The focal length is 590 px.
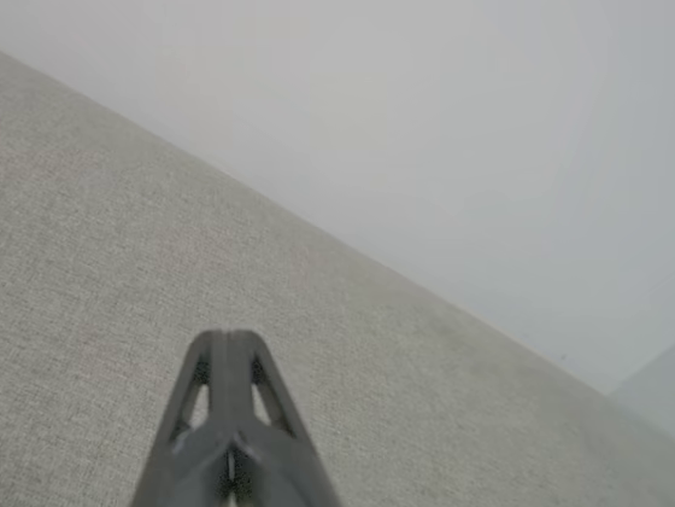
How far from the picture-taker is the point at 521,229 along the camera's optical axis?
75.2 centimetres

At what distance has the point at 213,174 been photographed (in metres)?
0.461

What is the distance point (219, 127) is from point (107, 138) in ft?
0.788

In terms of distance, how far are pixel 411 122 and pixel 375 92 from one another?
5.4 cm

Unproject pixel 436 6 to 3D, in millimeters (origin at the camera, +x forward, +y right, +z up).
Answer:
(600, 95, 241)

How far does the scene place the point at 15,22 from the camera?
55.3 centimetres

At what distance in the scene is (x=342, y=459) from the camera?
284 millimetres

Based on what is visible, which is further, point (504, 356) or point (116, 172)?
point (504, 356)

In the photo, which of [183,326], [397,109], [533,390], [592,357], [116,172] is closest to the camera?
[183,326]

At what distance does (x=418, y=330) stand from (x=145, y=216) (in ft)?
0.699

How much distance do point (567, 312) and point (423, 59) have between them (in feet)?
1.306

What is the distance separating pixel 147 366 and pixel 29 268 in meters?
0.071

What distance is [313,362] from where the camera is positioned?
1.069ft

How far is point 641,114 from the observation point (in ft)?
2.260

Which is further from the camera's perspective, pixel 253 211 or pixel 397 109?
pixel 397 109

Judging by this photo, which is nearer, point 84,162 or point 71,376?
point 71,376

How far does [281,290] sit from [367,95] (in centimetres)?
33.7

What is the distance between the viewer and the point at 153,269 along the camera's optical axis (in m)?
0.306

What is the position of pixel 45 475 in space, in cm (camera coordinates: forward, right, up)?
(19.0, -10.0, -7.6)

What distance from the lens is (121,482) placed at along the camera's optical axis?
0.205 meters

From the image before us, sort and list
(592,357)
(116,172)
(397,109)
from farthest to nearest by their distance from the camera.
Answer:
(592,357)
(397,109)
(116,172)

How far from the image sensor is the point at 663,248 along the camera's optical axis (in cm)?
79.2

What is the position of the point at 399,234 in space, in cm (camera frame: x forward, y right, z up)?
(73.5, 7.3, 2.4)
